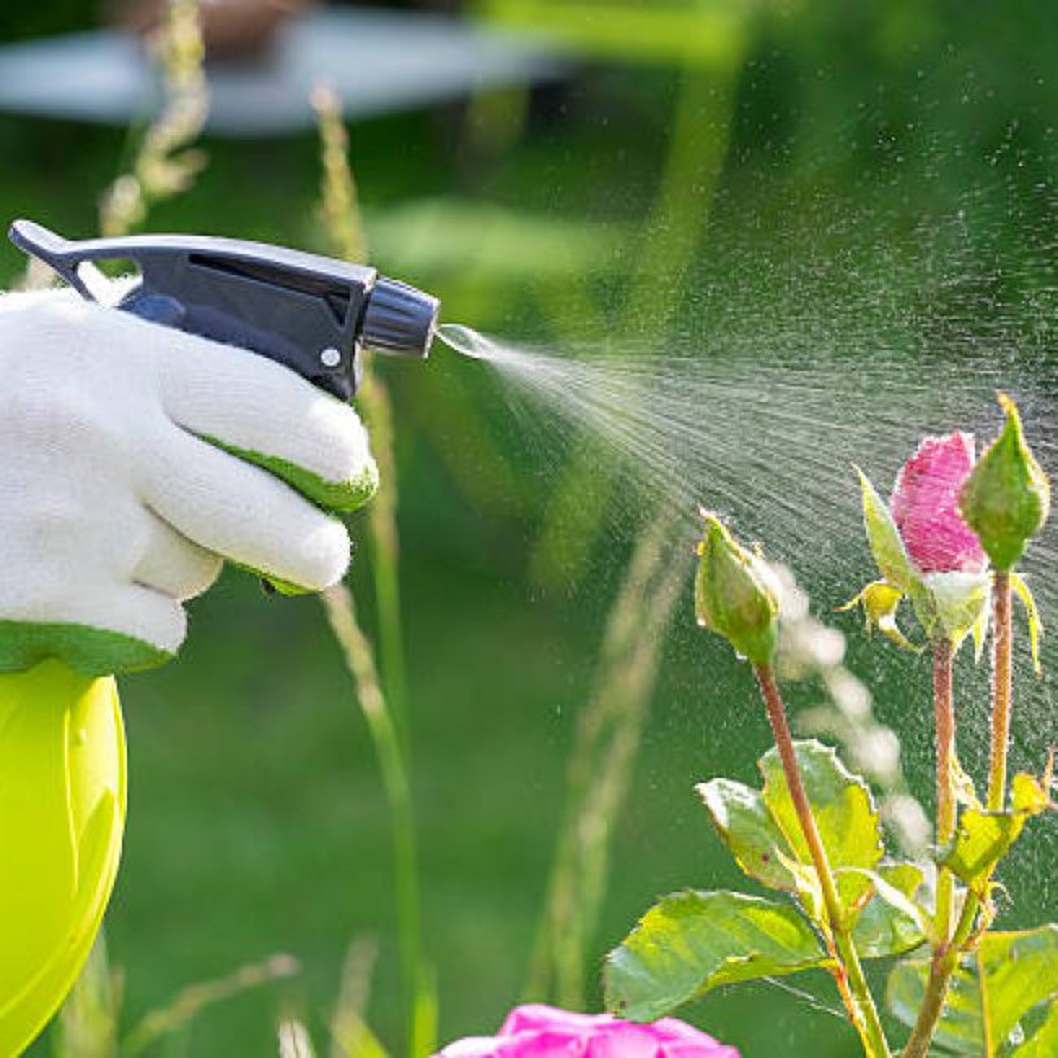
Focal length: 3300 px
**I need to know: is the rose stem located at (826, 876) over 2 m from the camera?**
No.

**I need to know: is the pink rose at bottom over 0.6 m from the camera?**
Yes.

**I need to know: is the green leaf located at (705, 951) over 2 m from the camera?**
No.

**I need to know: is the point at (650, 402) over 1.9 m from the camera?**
No.

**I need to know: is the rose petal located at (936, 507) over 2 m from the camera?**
No.

